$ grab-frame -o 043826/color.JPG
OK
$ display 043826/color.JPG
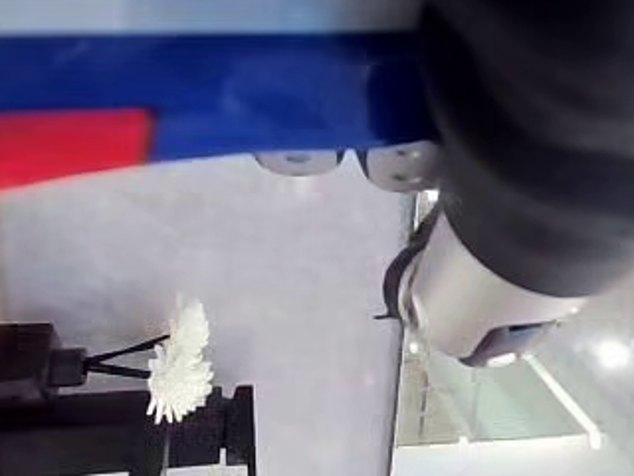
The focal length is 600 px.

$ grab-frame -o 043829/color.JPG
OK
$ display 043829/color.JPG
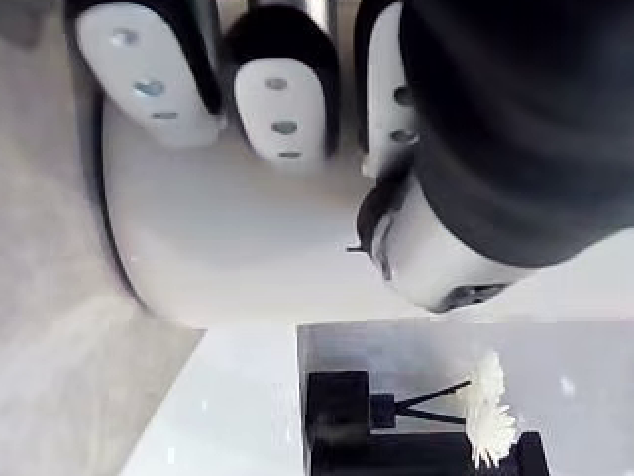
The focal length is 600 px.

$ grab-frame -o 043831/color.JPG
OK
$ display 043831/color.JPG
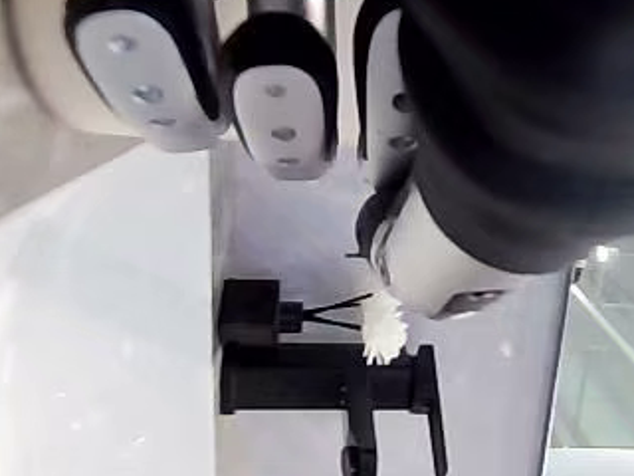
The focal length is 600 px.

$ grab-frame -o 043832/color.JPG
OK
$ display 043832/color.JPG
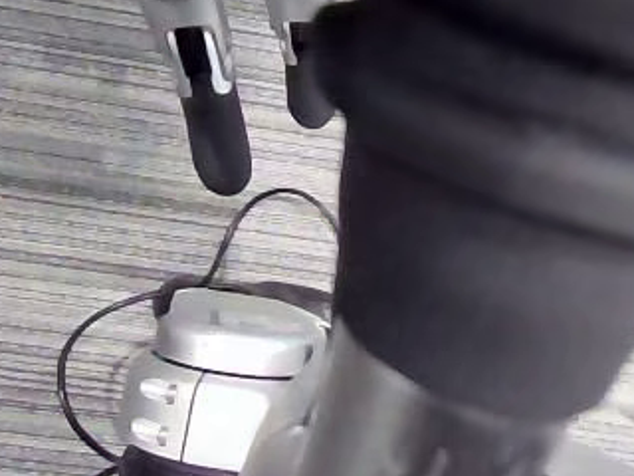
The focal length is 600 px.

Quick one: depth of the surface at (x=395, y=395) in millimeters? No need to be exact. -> 73 millimetres
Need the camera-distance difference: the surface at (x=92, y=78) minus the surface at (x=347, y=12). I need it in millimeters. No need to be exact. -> 532 millimetres
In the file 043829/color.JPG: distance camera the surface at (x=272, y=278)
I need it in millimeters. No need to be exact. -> 145 millimetres
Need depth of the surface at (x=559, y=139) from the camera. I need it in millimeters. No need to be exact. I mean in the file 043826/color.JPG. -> 63 millimetres
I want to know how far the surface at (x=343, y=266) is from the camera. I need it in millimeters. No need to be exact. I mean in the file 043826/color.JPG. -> 467 millimetres
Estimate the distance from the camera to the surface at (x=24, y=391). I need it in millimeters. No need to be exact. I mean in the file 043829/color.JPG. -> 120 millimetres
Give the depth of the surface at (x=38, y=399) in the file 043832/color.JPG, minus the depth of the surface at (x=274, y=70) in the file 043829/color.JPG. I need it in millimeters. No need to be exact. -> 516 millimetres
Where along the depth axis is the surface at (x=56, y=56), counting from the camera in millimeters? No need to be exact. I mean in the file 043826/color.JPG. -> 75 millimetres
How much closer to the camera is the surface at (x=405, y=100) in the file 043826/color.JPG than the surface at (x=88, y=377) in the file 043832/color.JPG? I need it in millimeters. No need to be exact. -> 535 millimetres
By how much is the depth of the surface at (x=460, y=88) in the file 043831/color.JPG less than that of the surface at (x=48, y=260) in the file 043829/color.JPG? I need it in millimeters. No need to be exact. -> 56 millimetres
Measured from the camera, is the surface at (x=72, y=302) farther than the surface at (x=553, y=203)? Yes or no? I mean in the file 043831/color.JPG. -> Yes
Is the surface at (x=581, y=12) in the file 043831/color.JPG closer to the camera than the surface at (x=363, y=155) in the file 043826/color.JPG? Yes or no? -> Yes
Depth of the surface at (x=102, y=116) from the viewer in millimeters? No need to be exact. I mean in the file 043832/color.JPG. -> 594 millimetres
